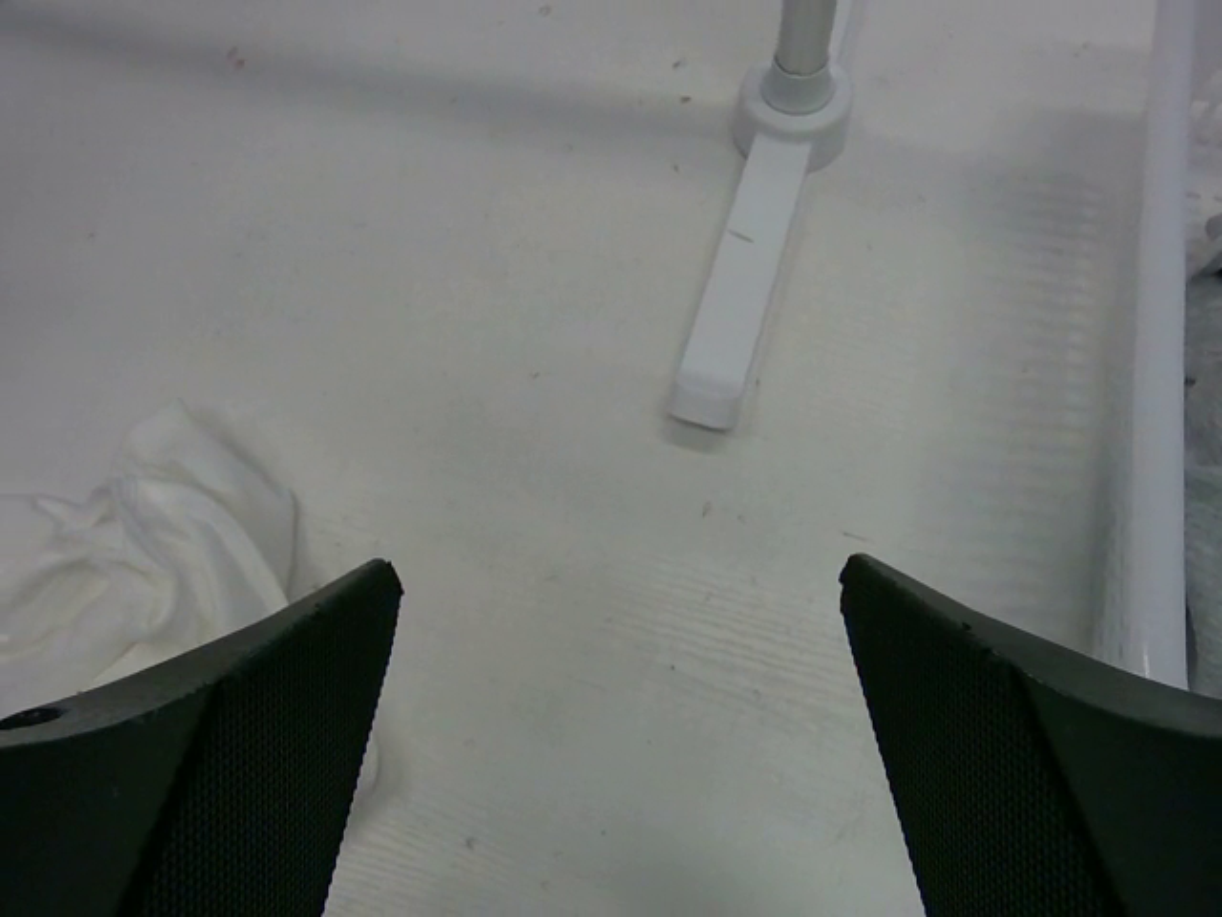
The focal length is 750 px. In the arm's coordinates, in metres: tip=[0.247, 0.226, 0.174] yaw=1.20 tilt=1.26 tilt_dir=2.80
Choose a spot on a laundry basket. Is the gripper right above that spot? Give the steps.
Laundry basket: at (1142, 629)
Going straight down, the gripper lands at: (652, 668)
Gap right in the picture ≈ 0.134 m
Gap up in the picture ≈ -0.004 m
Picture right, in the arm's axes = (cos(yaw), sin(yaw)) = (cos(1.20), sin(1.20)) = (0.362, 0.932)
Picture up, in the arm's axes = (-sin(yaw), cos(yaw)) = (-0.932, 0.362)
Move = gap right × picture right + gap up × picture up = 0.134 × (0.362, 0.932) + (-0.004) × (-0.932, 0.362) = (0.052, 0.123) m
New position = tip + move = (0.247, 0.226) + (0.052, 0.123) = (0.299, 0.349) m
Length of the move = √(0.052² + 0.123²) = 0.134 m
Lined up (within 0.02 m)? 0.134 ≥ 0.02, so no
